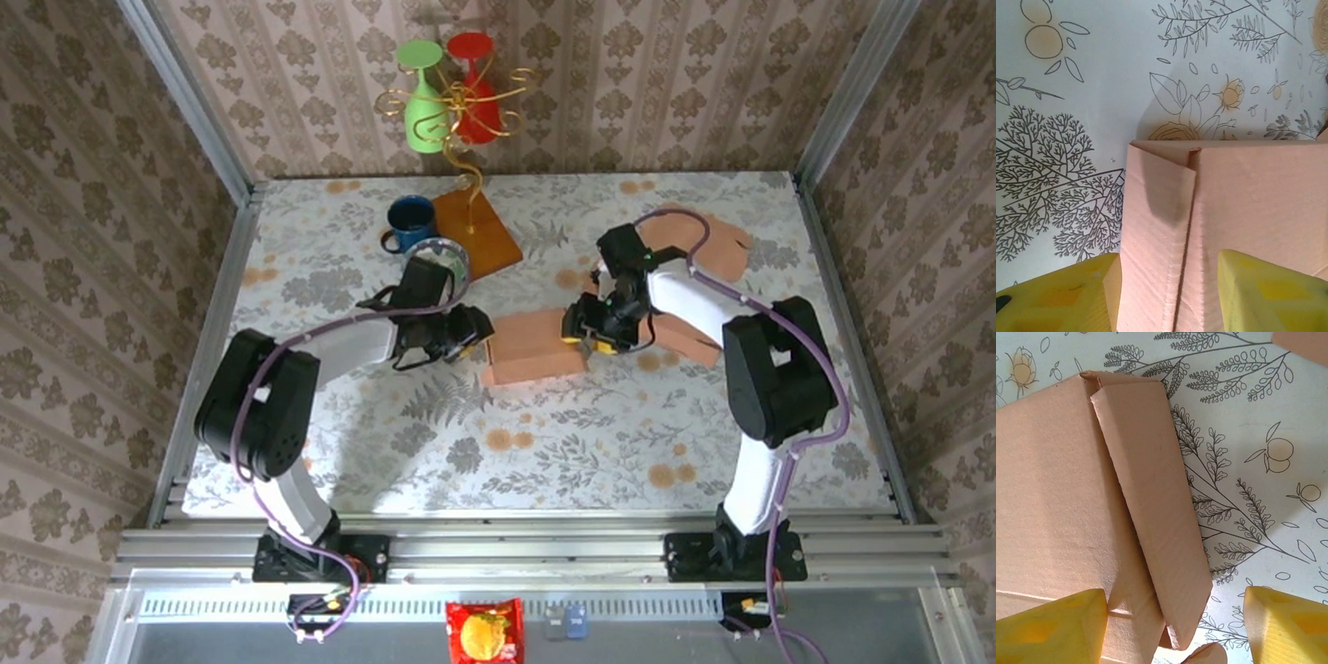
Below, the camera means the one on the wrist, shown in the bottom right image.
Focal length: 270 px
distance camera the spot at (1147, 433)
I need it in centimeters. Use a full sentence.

From the lens, the spot at (1147, 433) is about 9.4cm away.

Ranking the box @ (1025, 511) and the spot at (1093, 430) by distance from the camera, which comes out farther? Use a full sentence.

Given the box @ (1025, 511) and the spot at (1093, 430), the farther one from the lens is the box @ (1025, 511).

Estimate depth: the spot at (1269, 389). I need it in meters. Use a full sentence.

The camera sees the spot at (1269, 389) at a depth of 0.093m.

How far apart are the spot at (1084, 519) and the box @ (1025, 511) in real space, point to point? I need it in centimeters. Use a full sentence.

The Euclidean distance from the spot at (1084, 519) to the box @ (1025, 511) measures 3.2cm.

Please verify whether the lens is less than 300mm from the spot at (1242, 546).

Yes.

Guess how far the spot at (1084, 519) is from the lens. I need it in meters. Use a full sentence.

The camera is separated from the spot at (1084, 519) by 0.089m.

